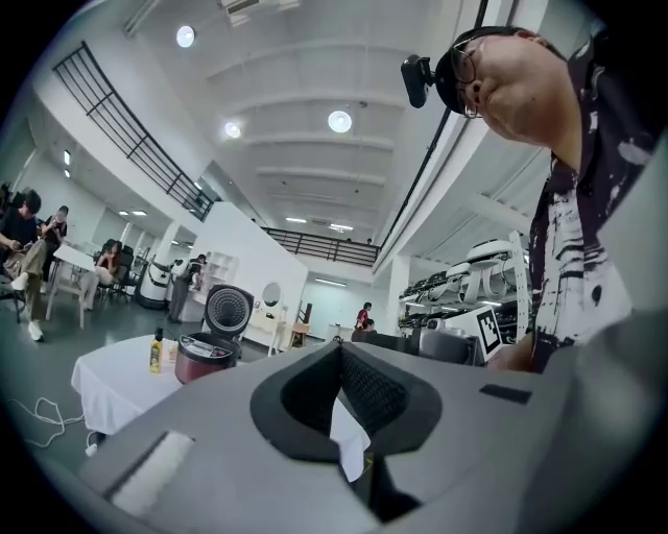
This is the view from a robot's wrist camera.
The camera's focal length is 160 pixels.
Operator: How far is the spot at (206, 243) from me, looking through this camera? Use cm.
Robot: about 389.9 cm
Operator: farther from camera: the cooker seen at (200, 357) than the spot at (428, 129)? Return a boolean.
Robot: false
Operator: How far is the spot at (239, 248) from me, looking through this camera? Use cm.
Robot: about 382.5 cm
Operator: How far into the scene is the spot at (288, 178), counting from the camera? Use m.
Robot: about 6.222 m
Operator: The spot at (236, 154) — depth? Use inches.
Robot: about 188.2 in
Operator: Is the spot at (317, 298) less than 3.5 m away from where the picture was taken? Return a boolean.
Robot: false
